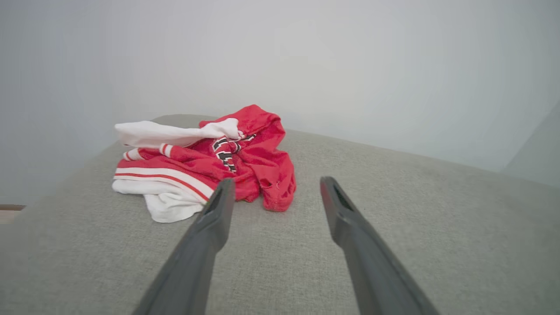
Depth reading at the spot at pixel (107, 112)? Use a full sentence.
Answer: The spot at pixel (107, 112) is at a depth of 62.5 cm.
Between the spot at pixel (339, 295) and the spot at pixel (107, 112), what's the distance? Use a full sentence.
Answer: The spot at pixel (107, 112) lies at a distance from the spot at pixel (339, 295) of about 74.6 cm.
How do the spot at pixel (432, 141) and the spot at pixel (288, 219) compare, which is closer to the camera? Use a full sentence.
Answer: Looking at the spot at pixel (432, 141) and the spot at pixel (288, 219), the camera sits closer to the spot at pixel (288, 219).
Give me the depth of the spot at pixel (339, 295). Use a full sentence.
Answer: From where the picture was taken, the spot at pixel (339, 295) is about 19.7 cm away.
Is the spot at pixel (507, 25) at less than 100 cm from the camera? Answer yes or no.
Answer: Yes.
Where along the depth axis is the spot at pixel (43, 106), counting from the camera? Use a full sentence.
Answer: In this image, the depth of the spot at pixel (43, 106) is roughly 57.6 cm.
